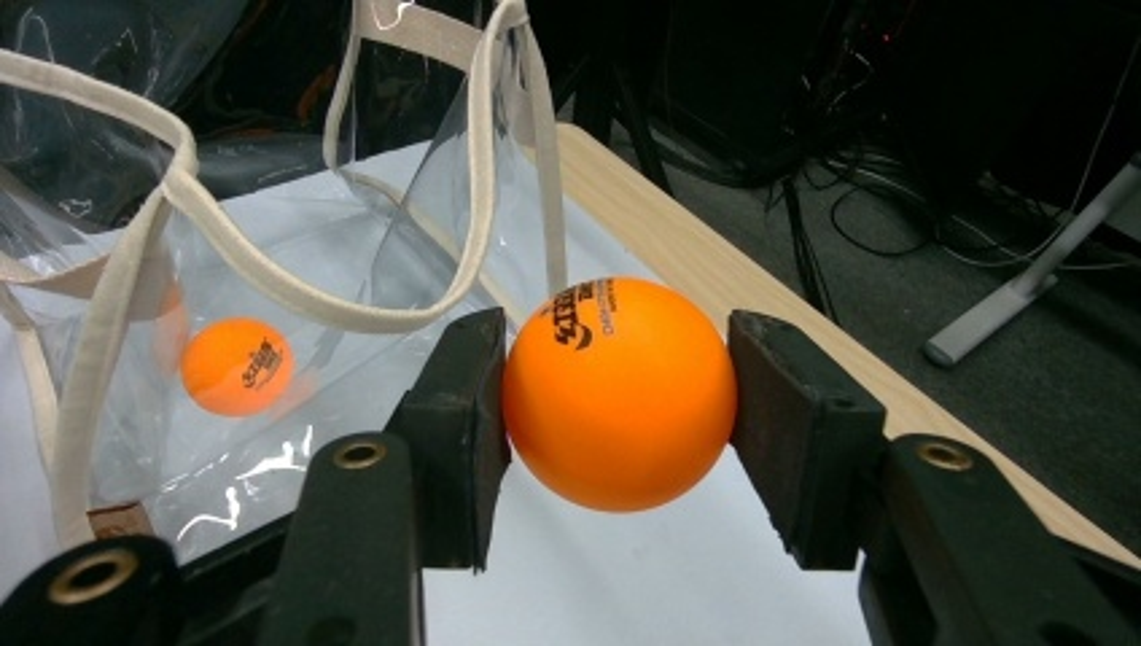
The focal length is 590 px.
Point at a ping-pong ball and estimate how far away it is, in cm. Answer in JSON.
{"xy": [240, 356], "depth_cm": 22.5}
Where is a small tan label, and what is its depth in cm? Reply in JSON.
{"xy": [117, 520], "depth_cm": 23.5}
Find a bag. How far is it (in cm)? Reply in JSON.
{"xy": [351, 259], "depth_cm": 40.9}
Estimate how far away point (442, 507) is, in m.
0.074
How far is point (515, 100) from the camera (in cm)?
24.2
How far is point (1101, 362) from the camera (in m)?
1.287
